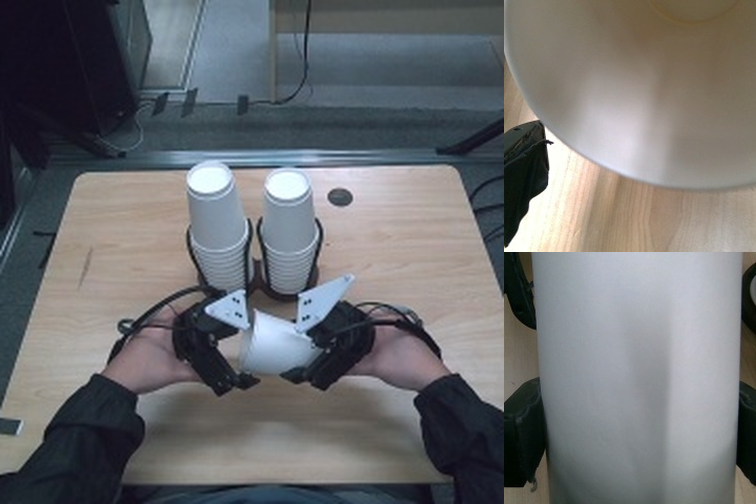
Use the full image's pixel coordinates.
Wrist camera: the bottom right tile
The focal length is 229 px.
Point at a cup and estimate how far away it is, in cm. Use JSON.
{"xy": [637, 378], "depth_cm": 5.9}
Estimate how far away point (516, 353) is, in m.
0.21
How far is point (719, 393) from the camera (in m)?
0.07
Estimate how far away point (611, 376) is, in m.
0.06
